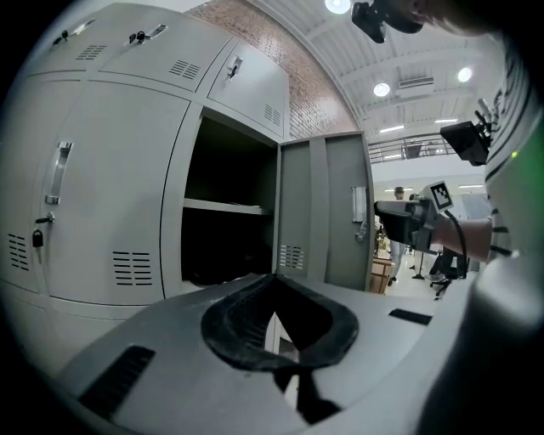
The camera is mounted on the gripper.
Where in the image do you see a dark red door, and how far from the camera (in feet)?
I don't see any dark red door in this image.
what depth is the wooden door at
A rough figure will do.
I'd need a view that shows the wooden door, and this one doesn't.
